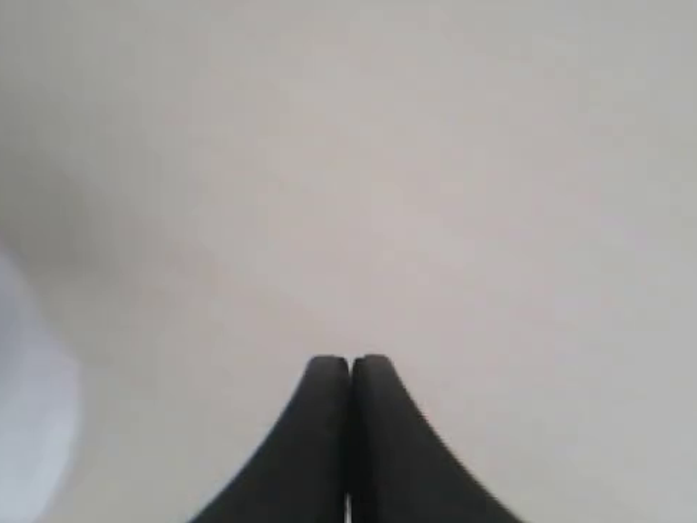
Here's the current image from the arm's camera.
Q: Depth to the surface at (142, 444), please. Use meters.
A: 0.176 m
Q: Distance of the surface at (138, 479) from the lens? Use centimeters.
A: 17.5 cm
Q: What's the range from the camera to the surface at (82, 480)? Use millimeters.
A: 175 mm
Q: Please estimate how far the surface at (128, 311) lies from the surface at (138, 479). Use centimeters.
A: 4.0 cm
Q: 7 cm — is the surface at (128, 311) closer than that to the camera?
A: no
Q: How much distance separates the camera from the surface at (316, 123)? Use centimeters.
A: 18.1 cm
